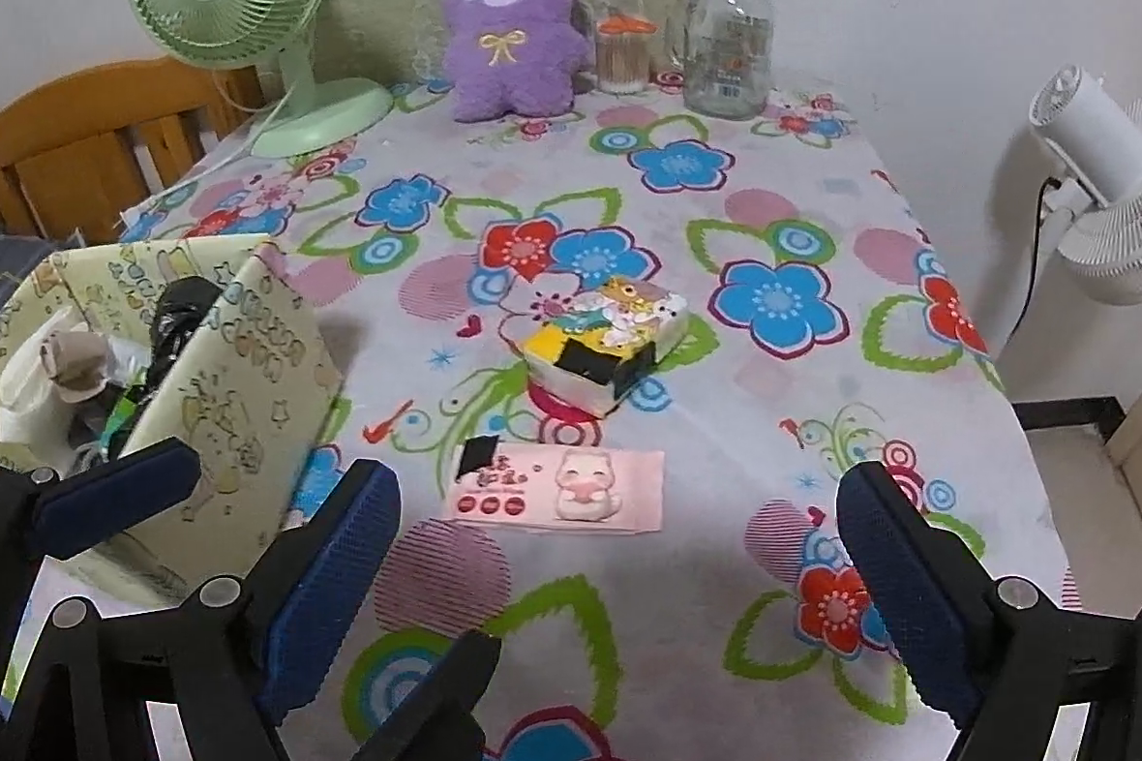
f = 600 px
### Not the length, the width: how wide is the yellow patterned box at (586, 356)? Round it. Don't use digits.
two inches

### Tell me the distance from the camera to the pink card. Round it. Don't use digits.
nine inches

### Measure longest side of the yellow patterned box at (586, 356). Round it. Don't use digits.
three inches

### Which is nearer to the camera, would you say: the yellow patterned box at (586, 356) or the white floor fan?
the yellow patterned box

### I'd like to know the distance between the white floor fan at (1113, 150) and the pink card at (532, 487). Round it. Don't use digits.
twenty-six inches

